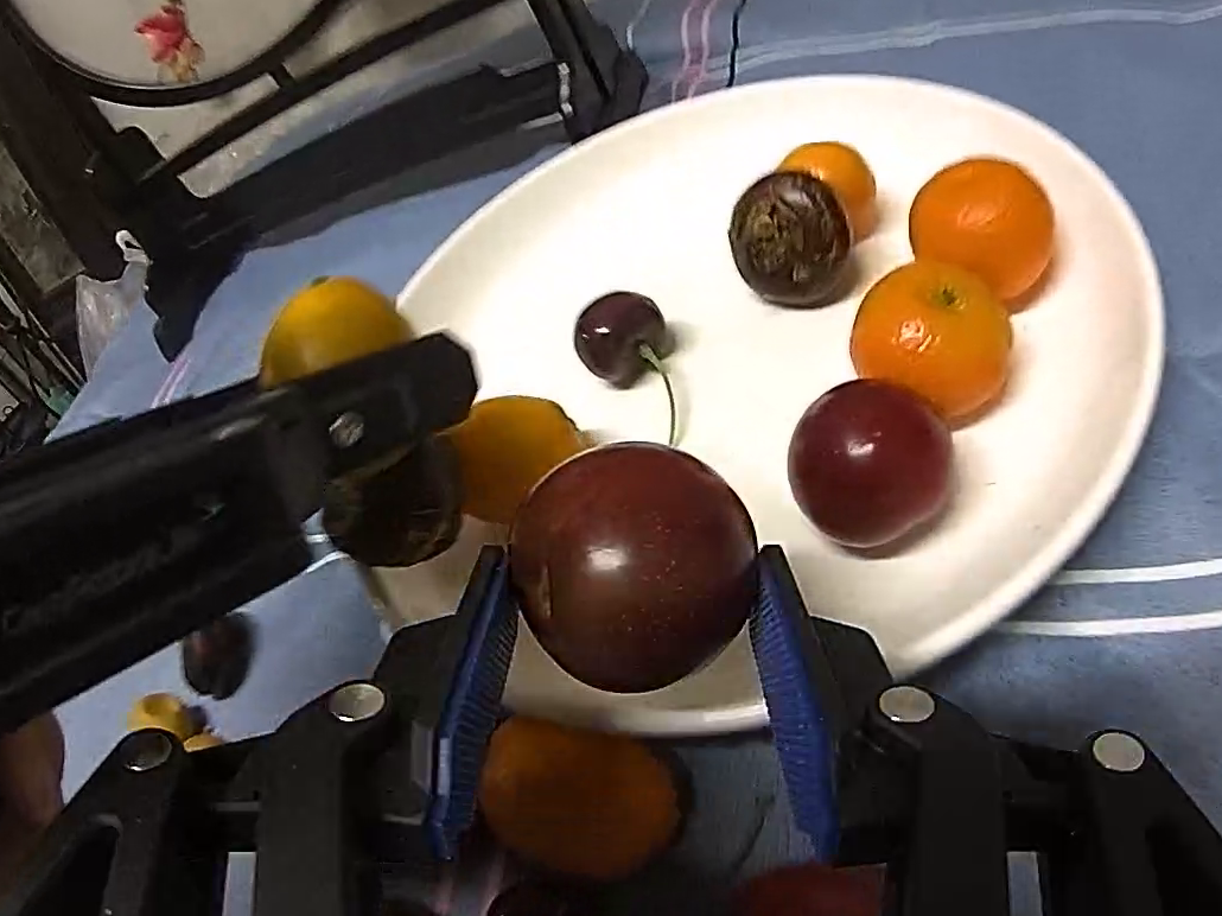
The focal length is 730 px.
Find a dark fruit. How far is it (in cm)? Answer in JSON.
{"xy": [632, 549], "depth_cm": 10.2}
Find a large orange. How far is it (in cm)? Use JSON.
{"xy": [982, 212], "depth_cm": 17.8}
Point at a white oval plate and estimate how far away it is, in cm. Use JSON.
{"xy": [632, 207], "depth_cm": 29.6}
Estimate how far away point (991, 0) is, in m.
0.33
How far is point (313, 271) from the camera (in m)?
0.41
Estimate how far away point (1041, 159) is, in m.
0.20
